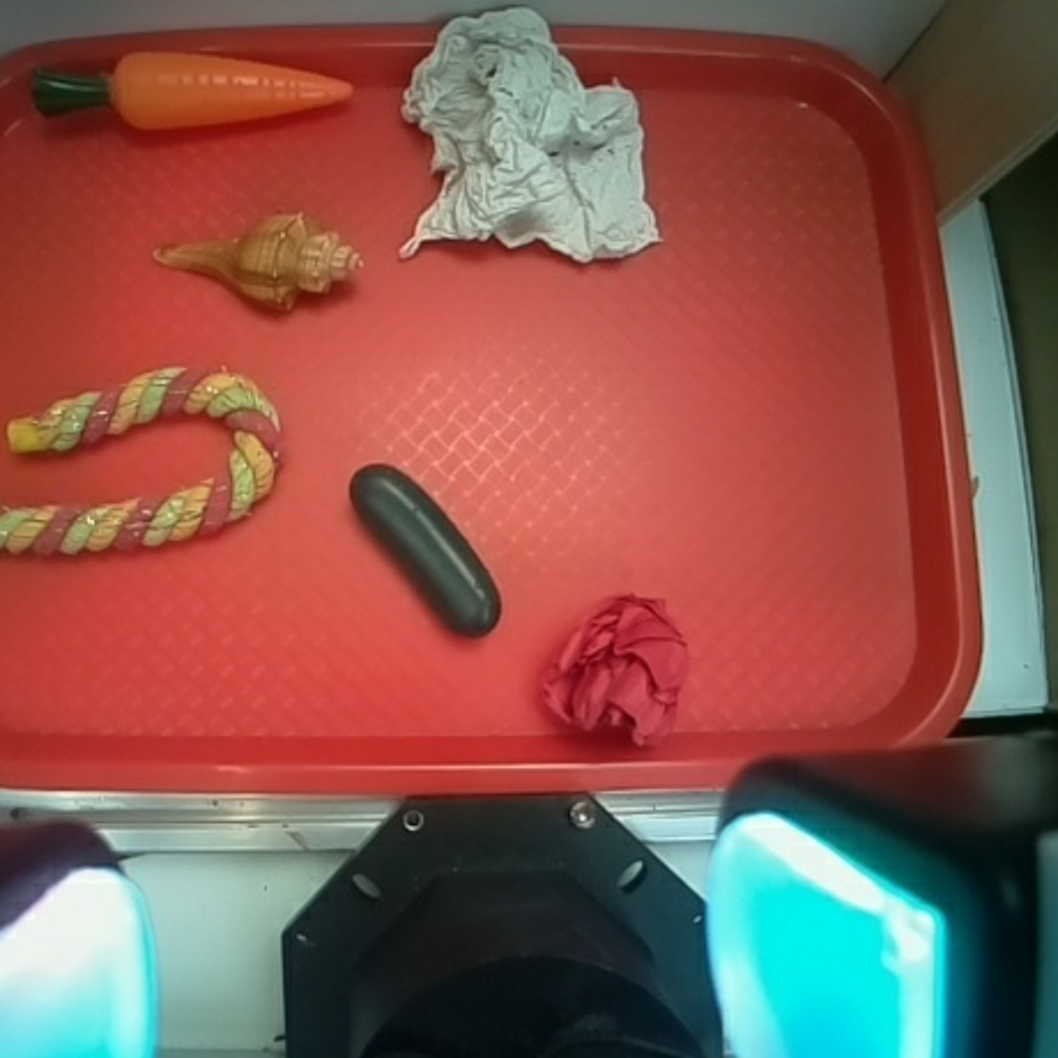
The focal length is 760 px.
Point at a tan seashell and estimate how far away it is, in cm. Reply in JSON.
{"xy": [265, 261], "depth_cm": 26.7}
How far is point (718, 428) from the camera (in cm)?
27.8
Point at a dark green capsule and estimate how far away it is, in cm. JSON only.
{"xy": [428, 548], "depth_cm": 25.8}
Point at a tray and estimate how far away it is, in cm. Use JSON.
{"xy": [778, 415], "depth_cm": 27.9}
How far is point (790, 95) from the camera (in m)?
0.289
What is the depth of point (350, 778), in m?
0.254
